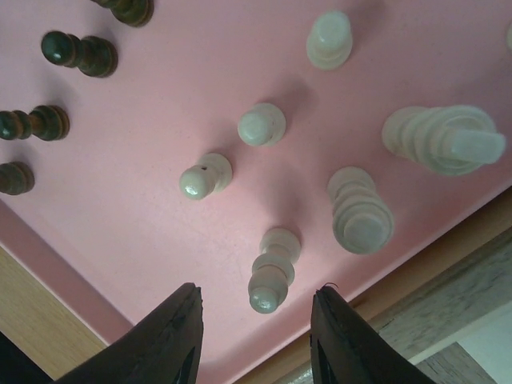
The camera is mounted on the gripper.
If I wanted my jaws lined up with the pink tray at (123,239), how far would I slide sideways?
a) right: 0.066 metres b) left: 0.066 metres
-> b) left: 0.066 metres
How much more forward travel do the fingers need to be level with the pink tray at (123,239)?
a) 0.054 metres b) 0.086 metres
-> a) 0.054 metres
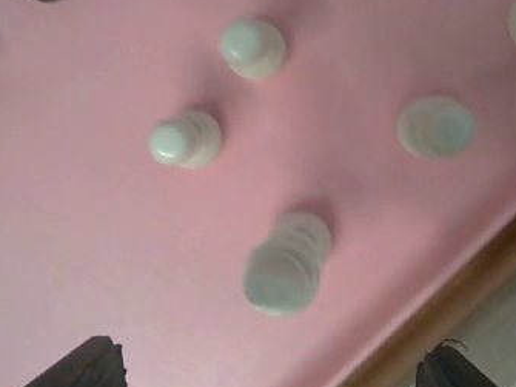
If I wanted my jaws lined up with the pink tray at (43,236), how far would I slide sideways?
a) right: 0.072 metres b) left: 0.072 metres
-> b) left: 0.072 metres
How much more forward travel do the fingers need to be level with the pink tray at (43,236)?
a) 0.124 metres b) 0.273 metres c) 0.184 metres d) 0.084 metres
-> d) 0.084 metres
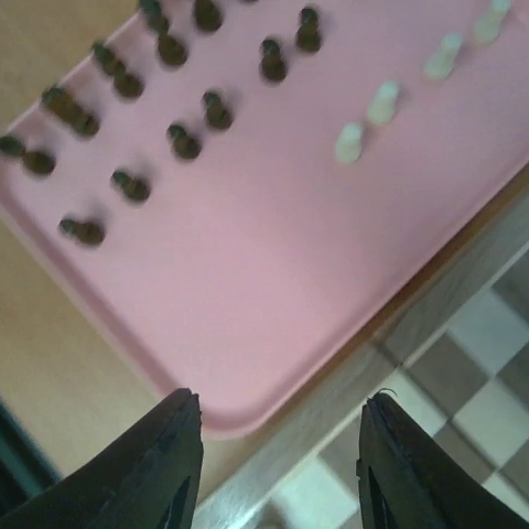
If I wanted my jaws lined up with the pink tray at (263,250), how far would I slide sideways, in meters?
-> Left: 0.013 metres
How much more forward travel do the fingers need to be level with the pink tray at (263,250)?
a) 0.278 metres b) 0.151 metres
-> b) 0.151 metres
